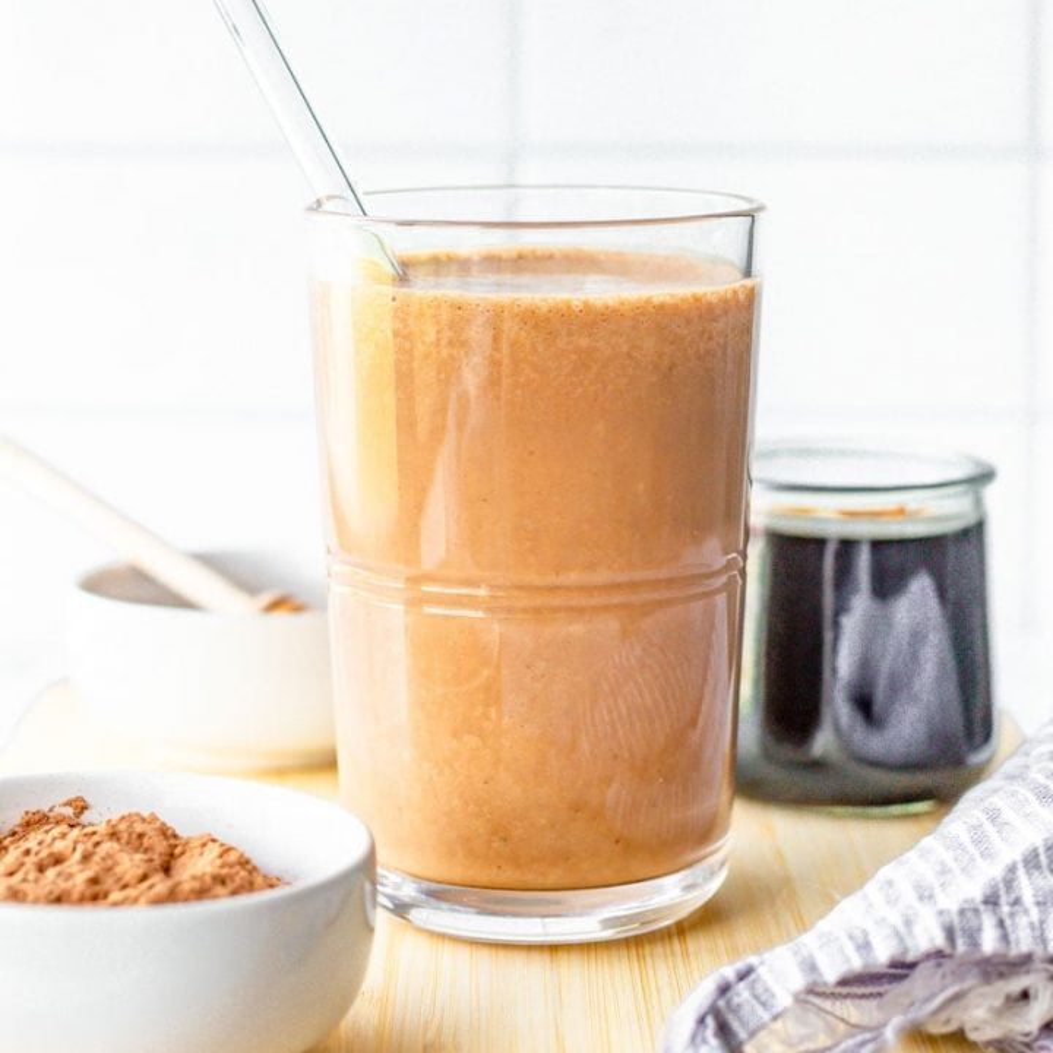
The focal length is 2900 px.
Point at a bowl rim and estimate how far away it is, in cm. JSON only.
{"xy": [186, 612], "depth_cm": 65.4}
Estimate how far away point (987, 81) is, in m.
0.74
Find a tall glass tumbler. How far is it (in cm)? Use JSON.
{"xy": [537, 544], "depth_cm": 54.7}
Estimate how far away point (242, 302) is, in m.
0.76
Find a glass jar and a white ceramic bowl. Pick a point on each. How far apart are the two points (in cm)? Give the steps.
Glass jar: pixel (866, 629), depth ≈ 63.1 cm
White ceramic bowl: pixel (206, 667), depth ≈ 65.5 cm
Offset across the image ≈ 14.6 cm
Depth offset = 65.5 - 63.1 = 2.4 cm
Distance = sqrt(offset across the image^2 + depth offset^2) = sqrt(14.6^2 + 2.4^2) = 14.8 cm
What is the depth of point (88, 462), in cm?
78.1
